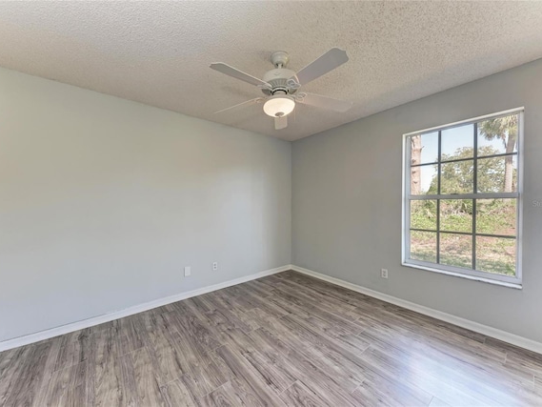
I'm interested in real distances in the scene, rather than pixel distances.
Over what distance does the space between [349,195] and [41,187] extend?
3.67 meters

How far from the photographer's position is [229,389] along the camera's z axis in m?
1.54

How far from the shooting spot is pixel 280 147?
4.18 meters

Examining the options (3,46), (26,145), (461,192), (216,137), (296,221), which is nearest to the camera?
(3,46)

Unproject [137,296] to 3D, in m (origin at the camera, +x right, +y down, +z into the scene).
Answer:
(-1.61, 1.12, 2.57)

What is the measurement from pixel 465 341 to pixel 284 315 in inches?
67.1

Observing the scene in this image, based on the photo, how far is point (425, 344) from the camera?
207 centimetres

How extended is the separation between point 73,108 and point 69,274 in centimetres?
171

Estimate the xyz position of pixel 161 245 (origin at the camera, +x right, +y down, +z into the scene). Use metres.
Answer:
(-1.42, 0.54, 2.76)

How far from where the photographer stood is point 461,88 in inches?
93.8

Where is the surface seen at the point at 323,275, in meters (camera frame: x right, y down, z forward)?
(0.87, 1.22, 3.75)

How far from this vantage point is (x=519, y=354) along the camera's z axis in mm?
1942

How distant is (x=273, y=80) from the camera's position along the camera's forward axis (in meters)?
1.70

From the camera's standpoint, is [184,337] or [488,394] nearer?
[488,394]

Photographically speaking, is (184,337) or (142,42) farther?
(184,337)

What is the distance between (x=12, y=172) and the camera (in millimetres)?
1895

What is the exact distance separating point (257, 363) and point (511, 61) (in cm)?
338

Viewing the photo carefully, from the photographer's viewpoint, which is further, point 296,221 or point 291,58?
point 296,221

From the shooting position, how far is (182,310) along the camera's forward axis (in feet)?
8.61

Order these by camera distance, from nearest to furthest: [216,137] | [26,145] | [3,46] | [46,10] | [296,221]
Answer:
[46,10] < [3,46] < [26,145] < [216,137] < [296,221]

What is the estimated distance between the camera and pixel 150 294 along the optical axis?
267cm

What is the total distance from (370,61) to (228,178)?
230 cm

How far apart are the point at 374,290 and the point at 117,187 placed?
353 centimetres
